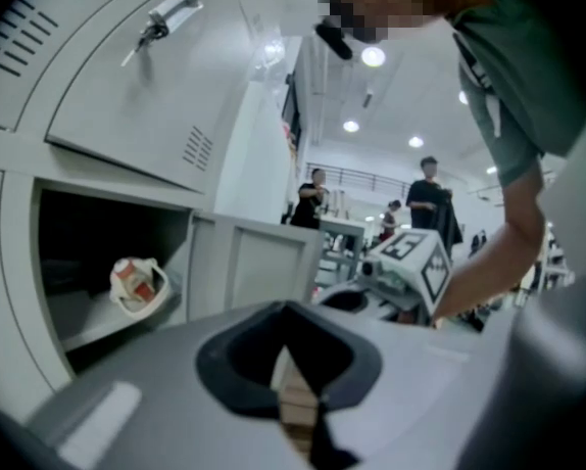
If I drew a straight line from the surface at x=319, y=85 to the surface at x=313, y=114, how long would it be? roughly 4.2 feet
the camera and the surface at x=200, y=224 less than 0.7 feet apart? No
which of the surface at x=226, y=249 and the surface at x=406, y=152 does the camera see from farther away The surface at x=406, y=152 is more distant.
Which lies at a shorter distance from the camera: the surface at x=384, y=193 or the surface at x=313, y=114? That would be the surface at x=313, y=114.
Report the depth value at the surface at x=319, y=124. Maybe 16.1 feet.
